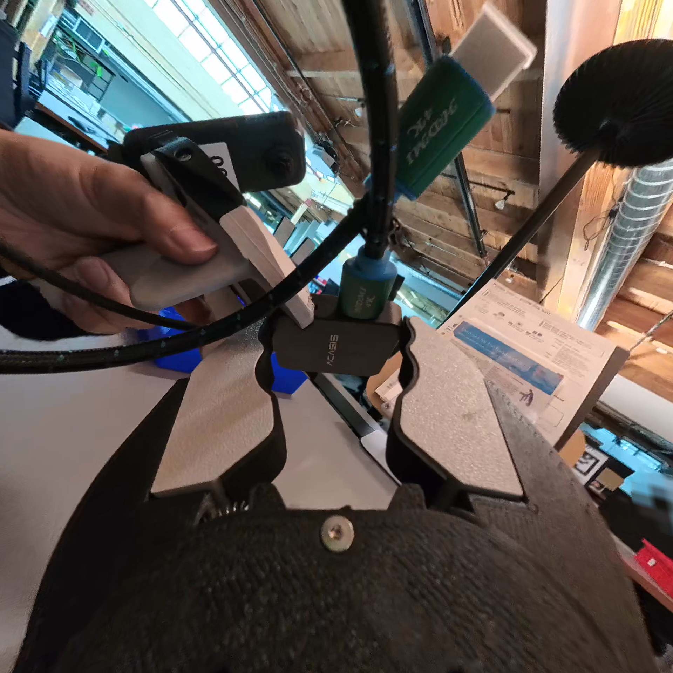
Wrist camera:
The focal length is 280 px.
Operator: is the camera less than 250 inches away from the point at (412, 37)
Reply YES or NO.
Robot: YES
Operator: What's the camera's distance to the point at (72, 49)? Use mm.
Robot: 4249 millimetres
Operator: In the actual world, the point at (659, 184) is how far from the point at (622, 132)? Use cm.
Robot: 146.8 centimetres
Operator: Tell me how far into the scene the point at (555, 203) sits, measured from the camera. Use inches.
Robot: 35.3 inches
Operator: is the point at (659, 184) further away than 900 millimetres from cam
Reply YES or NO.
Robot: YES
